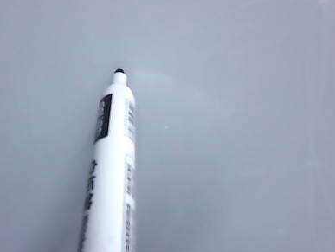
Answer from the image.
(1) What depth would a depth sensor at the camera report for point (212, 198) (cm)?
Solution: roughly 21.5 centimeters
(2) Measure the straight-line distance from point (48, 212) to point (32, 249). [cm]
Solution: roughly 2.2 centimeters
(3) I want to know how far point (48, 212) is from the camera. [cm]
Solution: roughly 21.3 centimeters
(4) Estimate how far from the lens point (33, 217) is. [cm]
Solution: roughly 21.2 centimeters
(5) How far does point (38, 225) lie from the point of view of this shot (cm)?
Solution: roughly 21.3 centimeters
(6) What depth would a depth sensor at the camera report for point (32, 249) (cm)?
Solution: roughly 21.3 centimeters
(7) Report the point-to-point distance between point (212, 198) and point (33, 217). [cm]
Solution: roughly 9.8 centimeters
